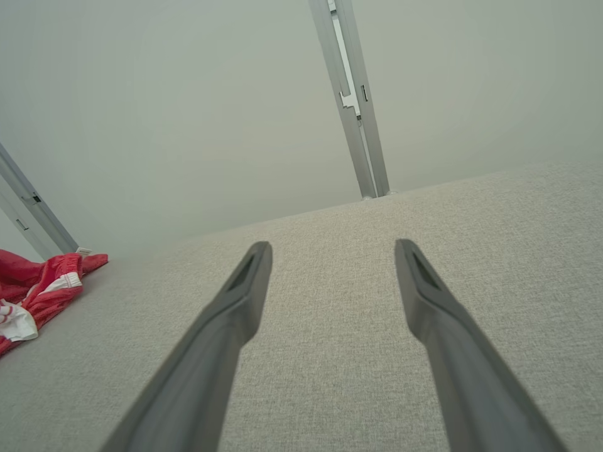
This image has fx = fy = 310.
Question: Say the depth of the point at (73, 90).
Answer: 79.7cm

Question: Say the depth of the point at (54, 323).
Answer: 47.1cm

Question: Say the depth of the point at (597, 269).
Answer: 22.8cm

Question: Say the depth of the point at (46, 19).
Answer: 72.2cm

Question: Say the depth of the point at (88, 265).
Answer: 60.1cm

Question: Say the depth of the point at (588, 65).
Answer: 55.6cm

